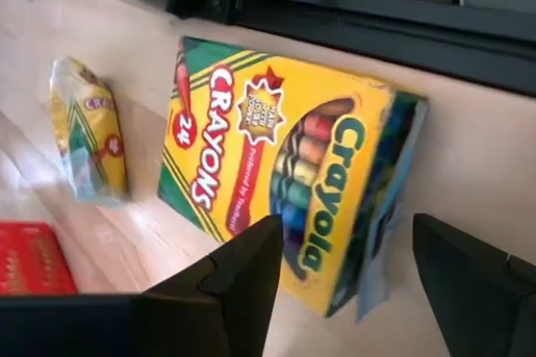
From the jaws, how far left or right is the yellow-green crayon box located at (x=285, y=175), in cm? 2.1 centimeters to the left, roughly.
